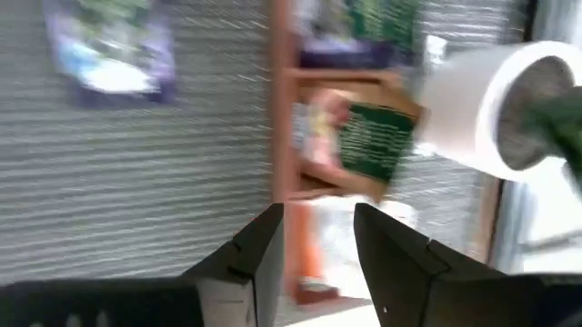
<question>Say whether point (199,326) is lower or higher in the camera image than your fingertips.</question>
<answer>Lower</answer>
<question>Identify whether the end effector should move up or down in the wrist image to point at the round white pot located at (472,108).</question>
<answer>Up</answer>
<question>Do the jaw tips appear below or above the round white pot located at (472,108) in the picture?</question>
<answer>Below</answer>
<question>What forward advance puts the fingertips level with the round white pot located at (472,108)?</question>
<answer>0.104m</answer>
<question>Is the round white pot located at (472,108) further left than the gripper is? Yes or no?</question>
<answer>No</answer>
